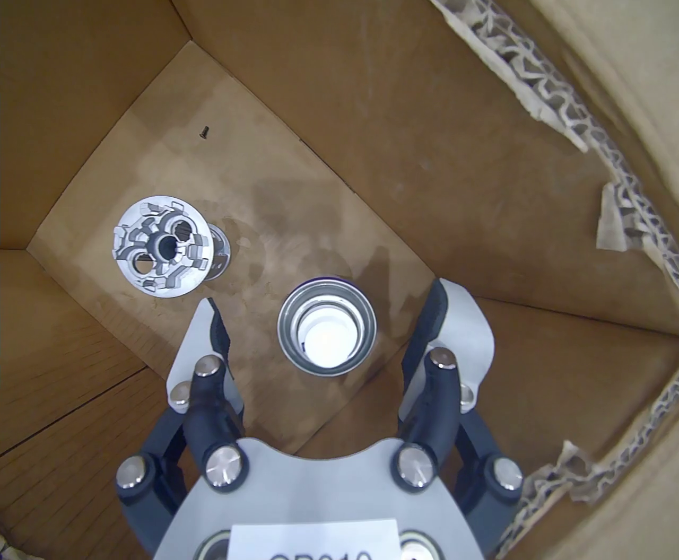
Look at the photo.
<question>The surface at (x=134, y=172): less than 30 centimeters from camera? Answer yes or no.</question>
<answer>Yes.</answer>
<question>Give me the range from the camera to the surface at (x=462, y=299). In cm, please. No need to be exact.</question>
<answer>9 centimeters.</answer>
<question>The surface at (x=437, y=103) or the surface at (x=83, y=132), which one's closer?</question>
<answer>The surface at (x=437, y=103).</answer>
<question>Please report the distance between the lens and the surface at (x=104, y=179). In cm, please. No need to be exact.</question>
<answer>19 centimeters.</answer>
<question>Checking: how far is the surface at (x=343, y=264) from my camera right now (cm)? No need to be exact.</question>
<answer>20 centimeters.</answer>
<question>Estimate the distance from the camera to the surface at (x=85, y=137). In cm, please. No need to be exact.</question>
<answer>18 centimeters.</answer>
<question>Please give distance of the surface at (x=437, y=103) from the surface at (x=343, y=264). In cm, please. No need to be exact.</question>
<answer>13 centimeters.</answer>
